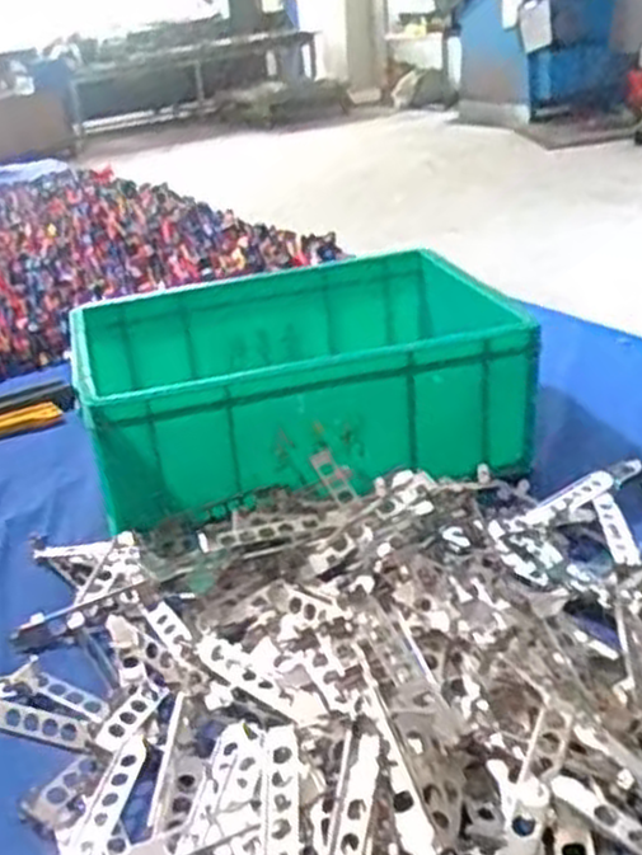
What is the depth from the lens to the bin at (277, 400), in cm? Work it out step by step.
Opposite edges: (79, 409), (541, 344)
Real size across the view ~ 47.6 cm
Size in the image = sqrt((541 - 79)**2 + (409 - 344)**2) = 467 px
Focal length ~ 990 px
Distance from the camera = focal length * real size / size in the image = 990 * 47.6 / 467 = 100.9 cm
